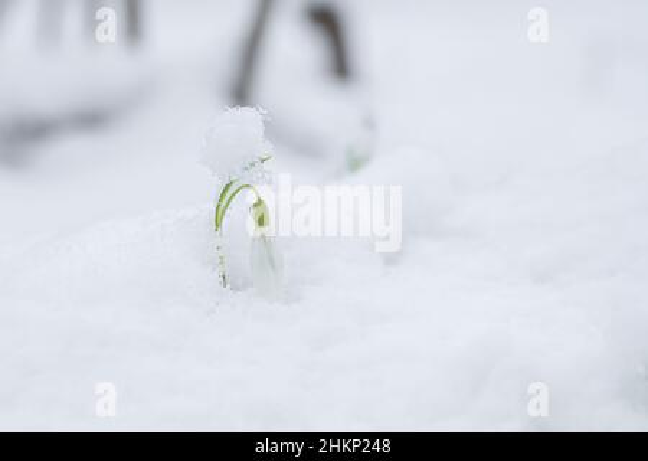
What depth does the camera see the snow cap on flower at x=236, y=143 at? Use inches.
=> approx. 10.2 in
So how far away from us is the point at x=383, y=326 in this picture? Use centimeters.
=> approx. 25.8 cm
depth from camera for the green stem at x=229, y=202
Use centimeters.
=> approx. 26.4 cm
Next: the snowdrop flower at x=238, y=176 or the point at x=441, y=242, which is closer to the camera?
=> the snowdrop flower at x=238, y=176
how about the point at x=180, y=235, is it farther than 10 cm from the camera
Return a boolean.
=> true
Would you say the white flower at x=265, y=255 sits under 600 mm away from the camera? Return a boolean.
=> true
